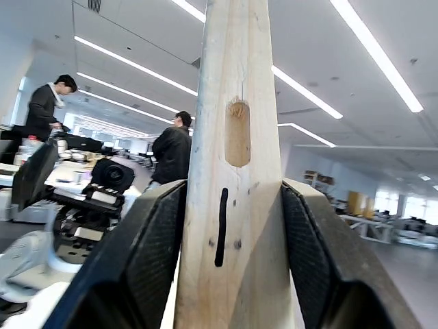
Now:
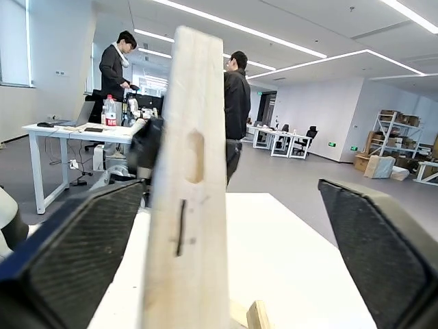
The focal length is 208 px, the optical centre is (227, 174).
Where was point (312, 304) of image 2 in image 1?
out of view
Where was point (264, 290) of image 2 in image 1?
out of view
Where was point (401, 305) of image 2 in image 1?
on the gripper
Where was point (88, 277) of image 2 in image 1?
on the gripper
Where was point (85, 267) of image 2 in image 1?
on the gripper
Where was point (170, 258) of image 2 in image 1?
moved
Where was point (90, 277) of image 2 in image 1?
on the gripper
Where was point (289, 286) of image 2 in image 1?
out of view
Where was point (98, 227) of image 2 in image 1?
on the gripper
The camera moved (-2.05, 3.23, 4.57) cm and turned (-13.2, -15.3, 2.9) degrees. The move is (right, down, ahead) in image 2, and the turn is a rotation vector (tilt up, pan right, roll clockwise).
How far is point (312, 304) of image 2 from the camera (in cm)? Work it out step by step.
Match in image 1: out of view, so can't triangulate
Estimated depth ≈ 42.0 cm
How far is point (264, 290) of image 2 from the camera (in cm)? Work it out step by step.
Match in image 1: out of view, so can't triangulate
Estimated depth ≈ 43.7 cm
